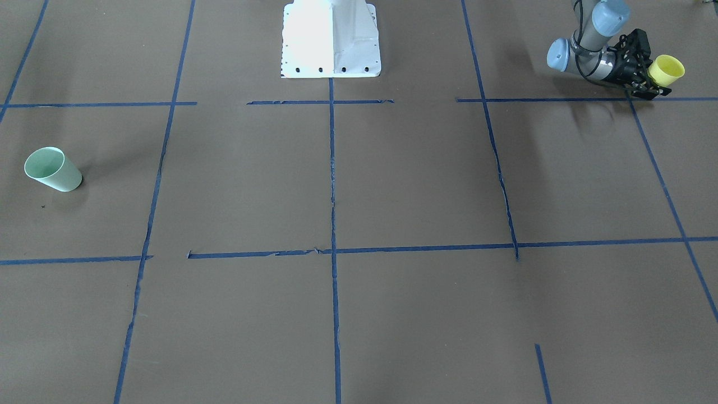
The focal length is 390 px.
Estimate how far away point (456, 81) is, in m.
1.049
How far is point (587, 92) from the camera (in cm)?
105.4
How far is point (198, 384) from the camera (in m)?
0.721
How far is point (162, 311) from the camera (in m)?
0.769
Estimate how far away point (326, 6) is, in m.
0.900
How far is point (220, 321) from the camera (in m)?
0.766
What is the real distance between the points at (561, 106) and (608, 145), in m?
0.153
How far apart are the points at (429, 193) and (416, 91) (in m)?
0.300
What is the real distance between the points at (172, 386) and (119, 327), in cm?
16.0
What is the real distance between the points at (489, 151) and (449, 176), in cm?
13.4
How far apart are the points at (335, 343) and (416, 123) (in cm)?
55.9
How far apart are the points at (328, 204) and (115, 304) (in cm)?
47.4
